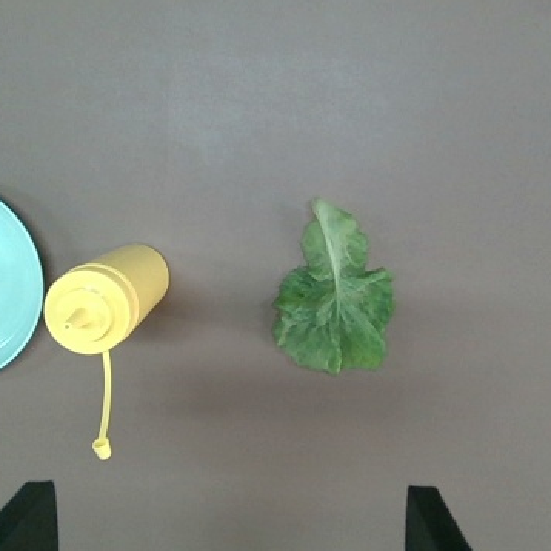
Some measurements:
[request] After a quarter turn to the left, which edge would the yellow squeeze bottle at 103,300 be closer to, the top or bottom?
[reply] bottom
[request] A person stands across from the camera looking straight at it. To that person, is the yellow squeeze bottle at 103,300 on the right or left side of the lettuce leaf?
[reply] right
